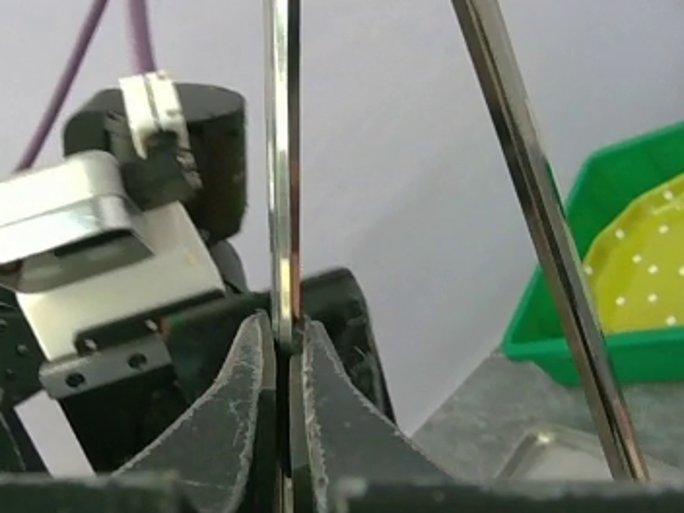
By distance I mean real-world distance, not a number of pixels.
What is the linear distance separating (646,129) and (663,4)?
5.07 inches

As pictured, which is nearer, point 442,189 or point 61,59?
point 61,59

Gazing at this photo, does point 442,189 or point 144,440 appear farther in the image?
point 442,189

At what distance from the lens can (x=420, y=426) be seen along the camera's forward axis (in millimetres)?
792

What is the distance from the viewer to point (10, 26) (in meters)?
0.589

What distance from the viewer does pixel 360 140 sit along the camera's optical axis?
0.749m

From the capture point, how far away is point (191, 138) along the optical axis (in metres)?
0.270

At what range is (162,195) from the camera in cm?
23.9

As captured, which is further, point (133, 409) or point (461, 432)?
point (461, 432)

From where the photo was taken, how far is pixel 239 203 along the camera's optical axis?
0.299 meters

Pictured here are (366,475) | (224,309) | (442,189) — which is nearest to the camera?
(366,475)

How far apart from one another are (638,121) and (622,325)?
0.293 m

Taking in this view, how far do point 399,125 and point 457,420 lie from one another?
289 millimetres

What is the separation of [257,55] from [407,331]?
0.324 meters

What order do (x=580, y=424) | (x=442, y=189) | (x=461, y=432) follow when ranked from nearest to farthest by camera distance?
(x=580, y=424)
(x=461, y=432)
(x=442, y=189)

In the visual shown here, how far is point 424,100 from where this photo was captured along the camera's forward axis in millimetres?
756

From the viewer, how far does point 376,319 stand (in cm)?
79.9

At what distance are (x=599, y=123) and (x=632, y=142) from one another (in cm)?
11.2

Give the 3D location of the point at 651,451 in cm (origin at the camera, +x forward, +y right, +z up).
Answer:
(53.7, 21.3, -13.4)

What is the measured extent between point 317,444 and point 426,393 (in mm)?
751

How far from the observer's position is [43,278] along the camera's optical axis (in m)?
0.222

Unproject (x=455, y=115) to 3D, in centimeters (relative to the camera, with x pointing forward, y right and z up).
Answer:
(76.9, 11.4, 14.2)

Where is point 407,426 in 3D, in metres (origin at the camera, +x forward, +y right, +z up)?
(0.817, 0.068, -0.180)
